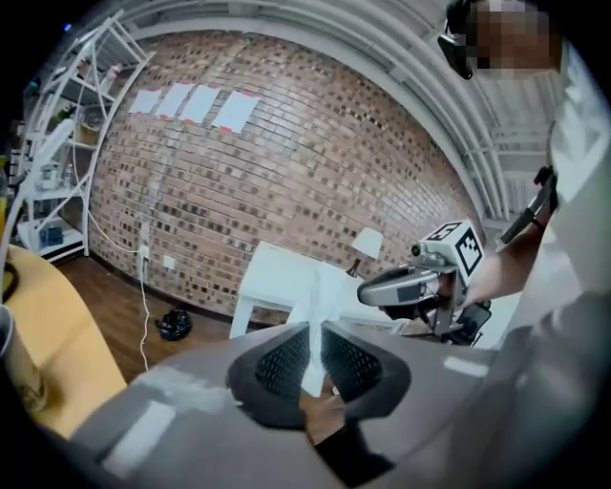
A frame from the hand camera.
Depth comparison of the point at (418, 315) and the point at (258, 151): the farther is the point at (258, 151).
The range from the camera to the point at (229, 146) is 732 millimetres.
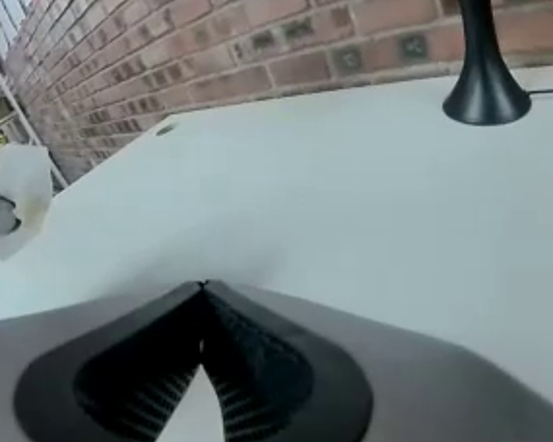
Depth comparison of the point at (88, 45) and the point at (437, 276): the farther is the point at (88, 45).
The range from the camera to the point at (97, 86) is 818 millimetres.
